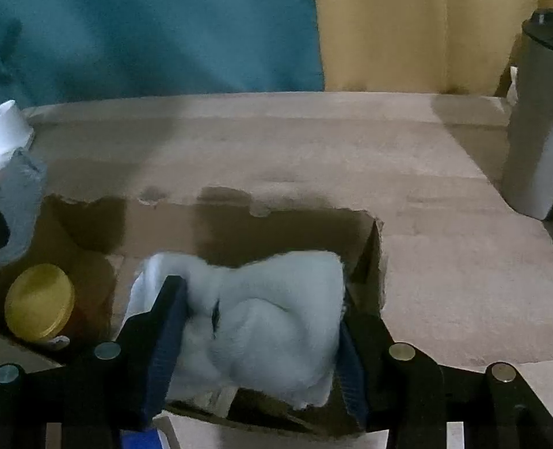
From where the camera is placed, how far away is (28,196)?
0.130 meters

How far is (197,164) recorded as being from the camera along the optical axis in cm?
37.2

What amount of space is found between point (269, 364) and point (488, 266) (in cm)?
21.4

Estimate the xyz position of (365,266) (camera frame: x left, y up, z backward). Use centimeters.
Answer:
(-5.6, -2.7, -22.1)

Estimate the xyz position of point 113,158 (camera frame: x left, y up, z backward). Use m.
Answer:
(0.202, 0.079, -0.403)

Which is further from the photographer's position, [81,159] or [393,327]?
[81,159]

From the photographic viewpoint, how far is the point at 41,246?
0.805ft

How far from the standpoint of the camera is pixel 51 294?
0.190m

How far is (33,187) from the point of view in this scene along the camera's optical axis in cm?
12.9

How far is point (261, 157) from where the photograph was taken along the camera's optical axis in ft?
1.194

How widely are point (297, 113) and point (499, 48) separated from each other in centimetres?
28.8

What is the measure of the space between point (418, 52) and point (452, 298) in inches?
11.69

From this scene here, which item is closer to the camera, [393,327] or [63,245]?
[393,327]

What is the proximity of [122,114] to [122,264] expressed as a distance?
0.301m

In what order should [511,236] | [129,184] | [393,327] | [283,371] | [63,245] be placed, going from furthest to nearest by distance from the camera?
[129,184] > [63,245] > [511,236] > [393,327] > [283,371]

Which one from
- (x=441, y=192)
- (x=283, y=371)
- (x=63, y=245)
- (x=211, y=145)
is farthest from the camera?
(x=211, y=145)

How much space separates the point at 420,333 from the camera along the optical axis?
0.214 m

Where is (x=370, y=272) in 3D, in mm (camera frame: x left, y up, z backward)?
(-55, -28, -200)

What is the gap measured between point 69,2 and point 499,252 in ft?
1.945

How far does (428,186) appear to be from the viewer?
0.989 ft

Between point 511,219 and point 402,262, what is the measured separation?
113 millimetres

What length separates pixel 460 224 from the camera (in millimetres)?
267

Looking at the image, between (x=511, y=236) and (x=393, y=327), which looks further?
(x=511, y=236)
